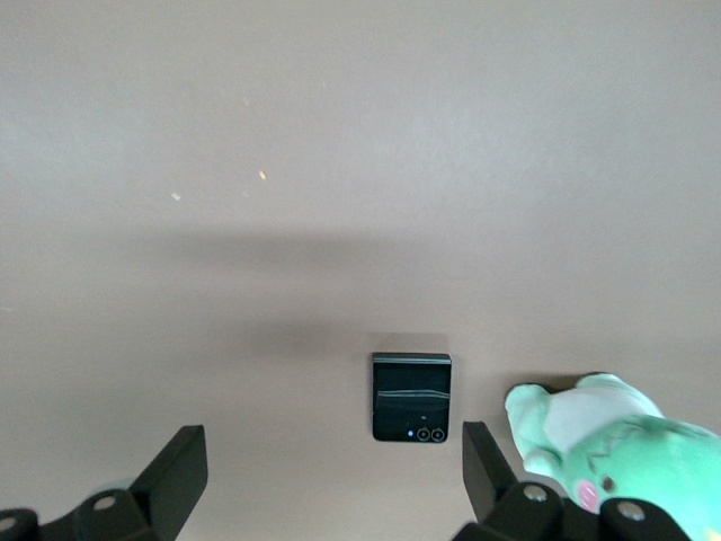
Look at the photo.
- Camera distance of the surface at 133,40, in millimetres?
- Close to 361 mm.
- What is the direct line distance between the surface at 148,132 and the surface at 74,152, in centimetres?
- Just about 7 cm.
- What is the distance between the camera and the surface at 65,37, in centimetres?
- I'd say 36 cm.
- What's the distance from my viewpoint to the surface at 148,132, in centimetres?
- It's about 37 cm away.
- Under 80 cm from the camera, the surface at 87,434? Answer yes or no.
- yes
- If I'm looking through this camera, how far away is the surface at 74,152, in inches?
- It's about 15 in away.
